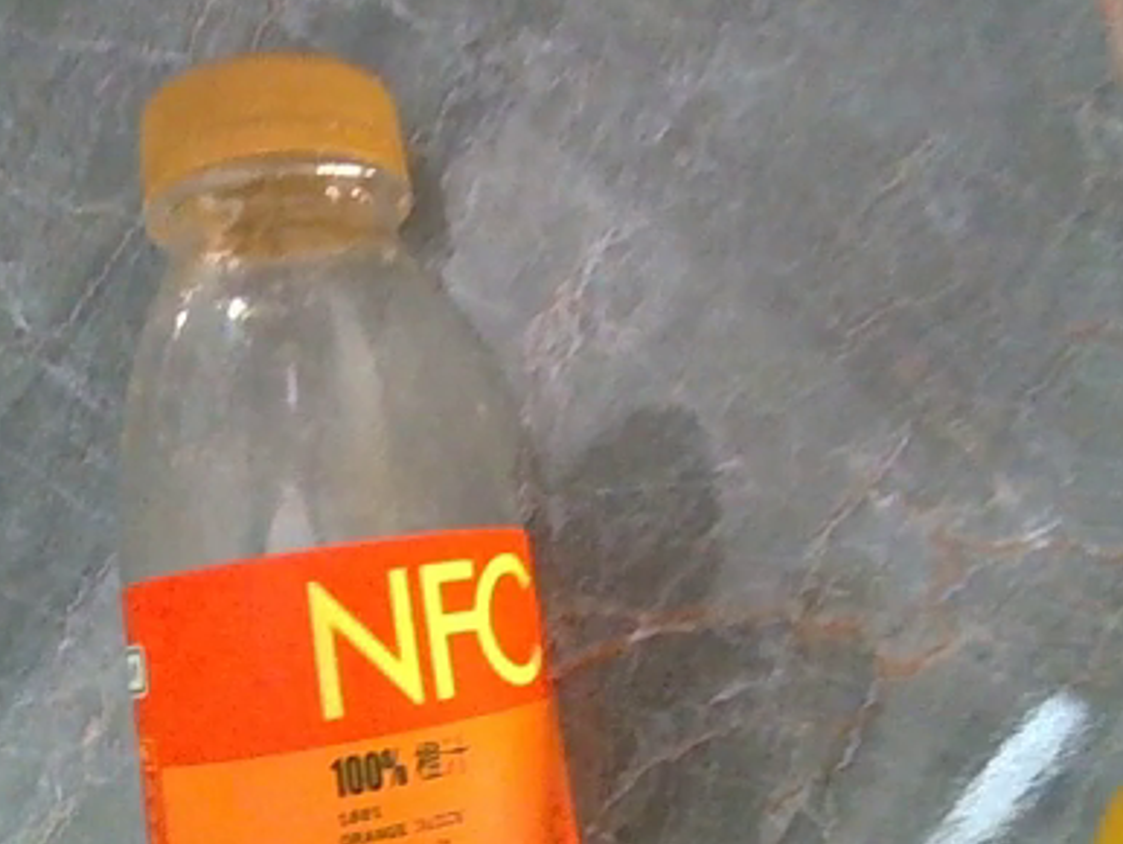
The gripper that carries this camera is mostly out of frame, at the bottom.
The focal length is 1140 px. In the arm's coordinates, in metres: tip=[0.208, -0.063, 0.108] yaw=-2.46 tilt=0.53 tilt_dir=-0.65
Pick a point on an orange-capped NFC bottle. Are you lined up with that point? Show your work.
Orange-capped NFC bottle: at (353, 734)
Spot straight below the gripper: (605, 649)
Offset right in the picture: about -0.026 m
Offset up in the picture: about -0.002 m
Picture right, in the arm's axes = (cos(yaw), sin(yaw)) = (cos(-2.46), sin(-2.46)) = (-0.777, -0.630)
Picture up, in the arm's axes = (-sin(yaw), cos(yaw)) = (0.630, -0.777)
Move = offset right * picture right + offset up * picture up = -0.026 * (-0.777, -0.630) + (-0.002) * (0.630, -0.777) = (0.019, 0.018) m
New position = tip + move = (0.208, -0.063) + (0.019, 0.018) = (0.227, -0.045) m
Distance to move = sqrt(0.019^2 + 0.018^2) = 0.026 m
Lined up (within 0.02 m)? 0.026 >= 0.02, so no
